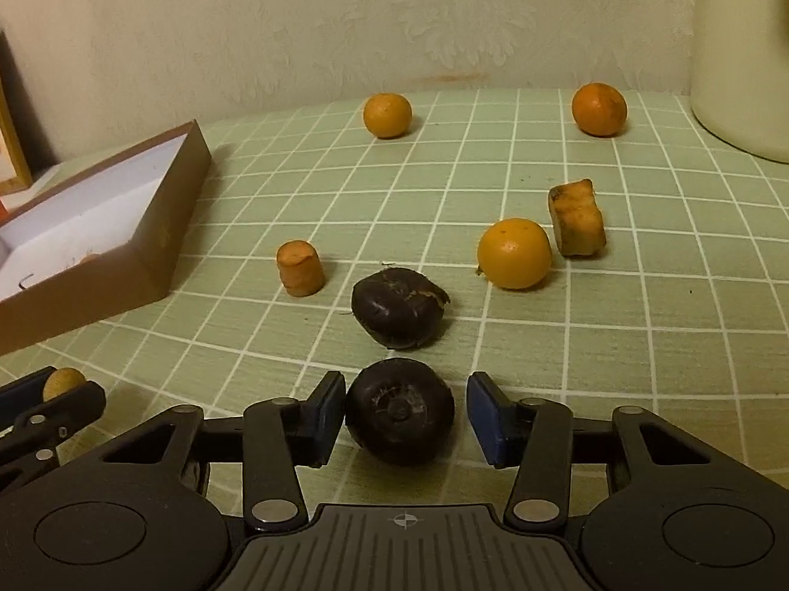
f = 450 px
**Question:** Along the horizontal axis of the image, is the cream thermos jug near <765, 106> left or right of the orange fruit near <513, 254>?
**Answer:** Right.

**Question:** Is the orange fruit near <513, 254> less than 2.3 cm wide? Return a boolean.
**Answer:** False

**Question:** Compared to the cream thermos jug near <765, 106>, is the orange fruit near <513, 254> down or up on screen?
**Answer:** Down.

